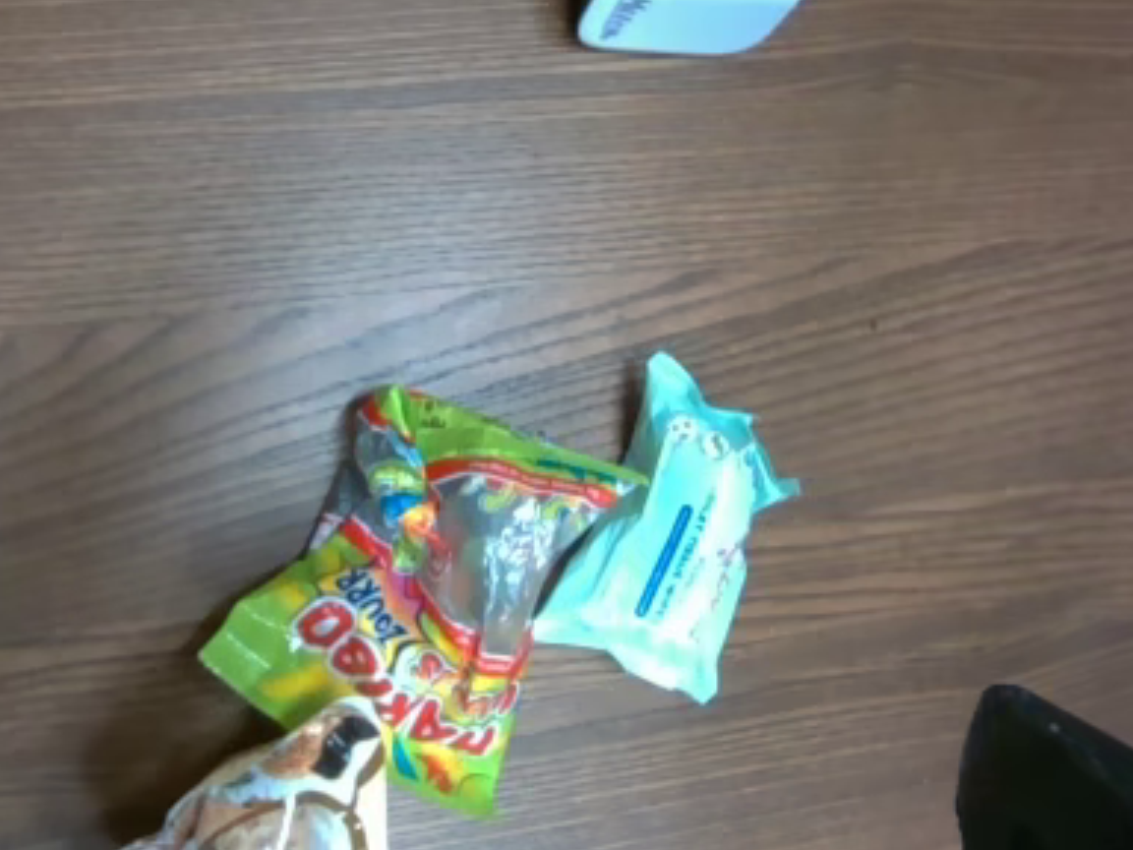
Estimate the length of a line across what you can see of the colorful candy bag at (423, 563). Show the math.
Actual span: about 11.7 cm
Endpoints: (363, 694), (489, 421)
Span in the image = sqrt((489 - 363)^2 + (694 - 421)^2) = 301 px
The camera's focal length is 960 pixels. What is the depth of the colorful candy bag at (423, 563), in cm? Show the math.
Depth = focal length * actual span / span in the image = 960 * 11.7 / 301 = 37.3 cm
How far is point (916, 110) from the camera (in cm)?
46.8
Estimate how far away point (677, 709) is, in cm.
43.0
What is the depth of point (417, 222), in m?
0.417
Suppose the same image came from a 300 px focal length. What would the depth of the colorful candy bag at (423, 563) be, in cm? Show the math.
Depth = focal length * actual span / span in the image = 300 * 11.7 / 301 = 11.7 cm
